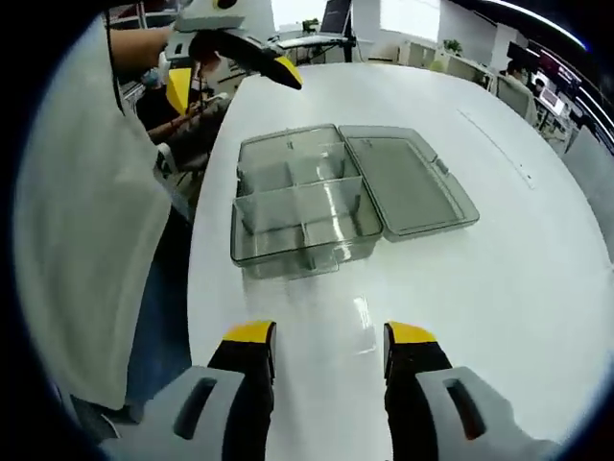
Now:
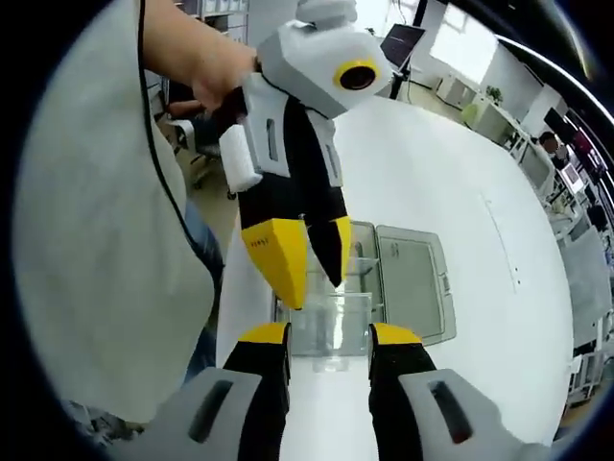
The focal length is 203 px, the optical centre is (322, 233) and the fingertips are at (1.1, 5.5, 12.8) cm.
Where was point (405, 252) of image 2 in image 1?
[380, 146]
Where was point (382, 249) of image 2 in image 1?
[351, 144]
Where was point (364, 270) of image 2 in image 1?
[337, 166]
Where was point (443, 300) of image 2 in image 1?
[446, 182]
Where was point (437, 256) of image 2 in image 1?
[422, 147]
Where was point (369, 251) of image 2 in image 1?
[337, 146]
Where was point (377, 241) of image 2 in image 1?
[343, 138]
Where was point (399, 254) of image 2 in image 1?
[373, 147]
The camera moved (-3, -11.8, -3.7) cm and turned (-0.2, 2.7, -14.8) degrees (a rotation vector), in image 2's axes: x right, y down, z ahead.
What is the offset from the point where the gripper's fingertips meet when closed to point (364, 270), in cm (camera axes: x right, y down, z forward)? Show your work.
Same point in image 1: (337, 166)
Lens distortion: small
Without the rotation = (337, 166) rotated by (0.2, -2.7, 14.8) degrees = (344, 170)
Shift in y = 170 - 270 = -100 px
Pixels from centre = 170 - 233 = -63 px
Depth = (focal length × move down - pixels from centre × move ahead) / shift = (203 × (-11.8) - (-63) × (-3.7)) / (-100) = (-2395.4 - 233.1) / (-100) = -2628.5 / (-100) = 26.3 cm
Right of the camera ≈ 5.6 cm
Down from the camera ≈ 4.8 cm
From the fingertips = (right, down, depth) - fingertips = (5.6, 4.8, 26.3) - (1.1, 5.5, 12.8) = (4.5, -0.7, 13.5) cm
Would closing now pinch that exact spot? no
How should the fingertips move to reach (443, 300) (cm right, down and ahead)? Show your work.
Same point in image 1: (446, 182)
Lens distortion: too large to triangulate
Depth ≈ 24.7 cm
Right of the camera ≈ 17.7 cm
Down from the camera ≈ 9.7 cm
From the fingertips = (right, down, depth) - fingertips = (17.7, 9.7, 24.7) - (1.1, 5.5, 12.8) = (16.6, 4.2, 11.9) cm
Would closing now pinch that exact spot? no
